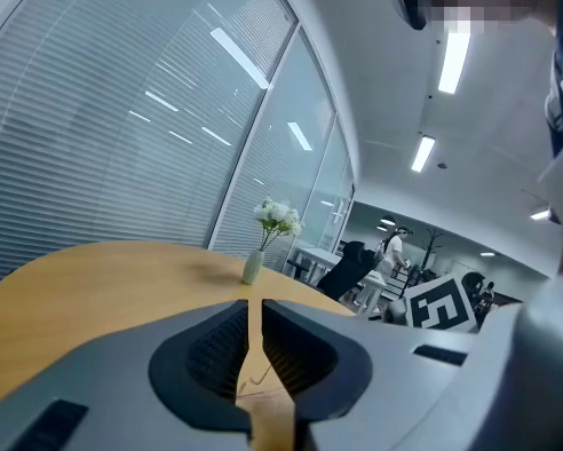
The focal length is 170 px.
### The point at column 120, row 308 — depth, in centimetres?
21.7 cm

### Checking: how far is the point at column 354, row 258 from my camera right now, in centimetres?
139.8 cm

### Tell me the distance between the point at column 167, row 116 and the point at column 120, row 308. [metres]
0.619 m

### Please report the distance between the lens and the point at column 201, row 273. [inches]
20.1 in

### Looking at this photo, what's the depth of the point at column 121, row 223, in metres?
0.463 m

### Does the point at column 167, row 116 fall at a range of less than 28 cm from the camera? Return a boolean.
False

